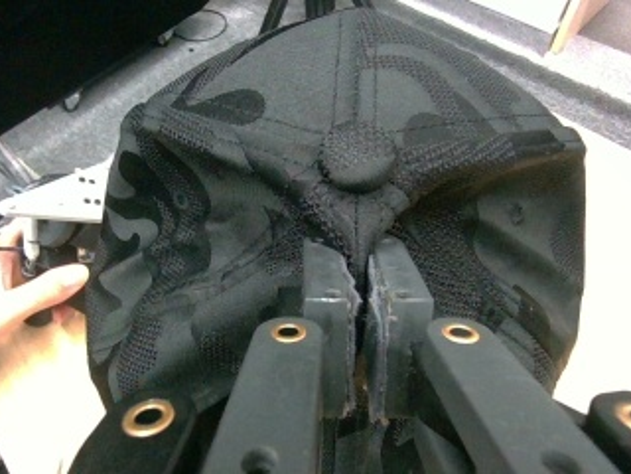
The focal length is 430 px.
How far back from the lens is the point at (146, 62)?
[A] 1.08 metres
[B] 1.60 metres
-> B
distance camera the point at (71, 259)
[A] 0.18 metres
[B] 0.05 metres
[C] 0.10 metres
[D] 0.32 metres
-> D
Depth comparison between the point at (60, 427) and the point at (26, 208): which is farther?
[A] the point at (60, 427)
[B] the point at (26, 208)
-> A
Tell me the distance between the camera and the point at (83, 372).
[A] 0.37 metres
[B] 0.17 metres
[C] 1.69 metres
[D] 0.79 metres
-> A
